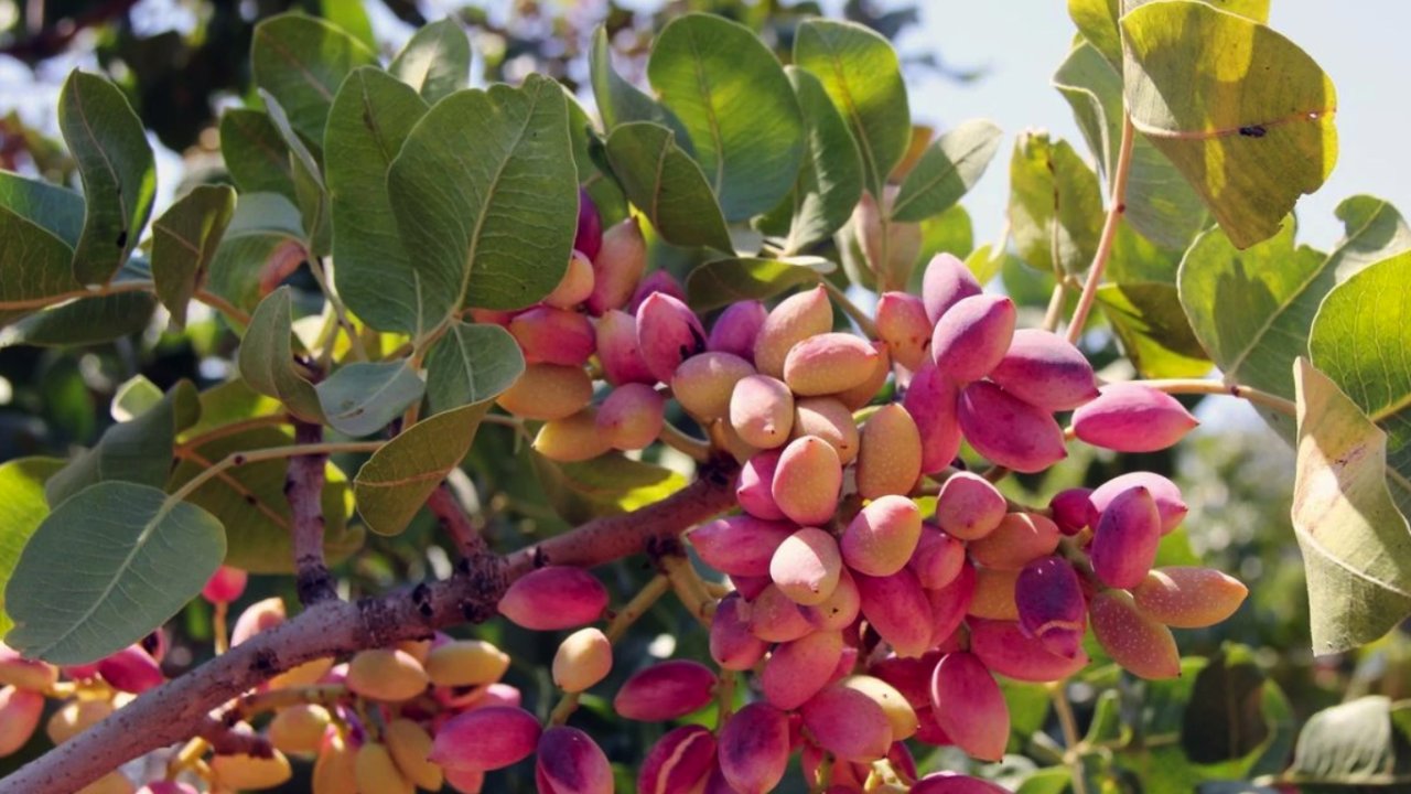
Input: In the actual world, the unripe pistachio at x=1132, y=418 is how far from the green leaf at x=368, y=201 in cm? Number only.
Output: 15.8
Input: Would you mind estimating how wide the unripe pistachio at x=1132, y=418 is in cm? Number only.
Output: 1.3
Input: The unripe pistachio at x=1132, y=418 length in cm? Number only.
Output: 2.4
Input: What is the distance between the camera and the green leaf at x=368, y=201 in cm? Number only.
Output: 44.7
